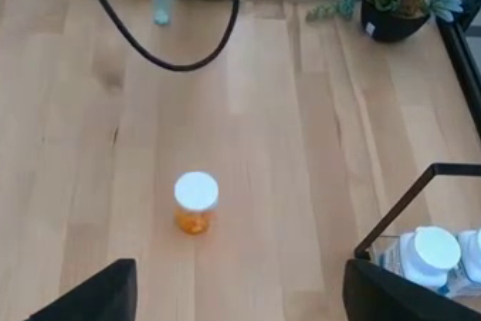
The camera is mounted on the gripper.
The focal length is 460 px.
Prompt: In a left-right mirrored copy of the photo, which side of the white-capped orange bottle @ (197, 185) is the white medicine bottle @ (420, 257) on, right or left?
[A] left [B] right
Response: [A] left

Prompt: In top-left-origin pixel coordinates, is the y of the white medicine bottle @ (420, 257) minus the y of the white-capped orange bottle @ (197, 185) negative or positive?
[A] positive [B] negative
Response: [A] positive

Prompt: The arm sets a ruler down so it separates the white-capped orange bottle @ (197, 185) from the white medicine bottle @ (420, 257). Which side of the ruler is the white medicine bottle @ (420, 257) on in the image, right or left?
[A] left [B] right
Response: [B] right

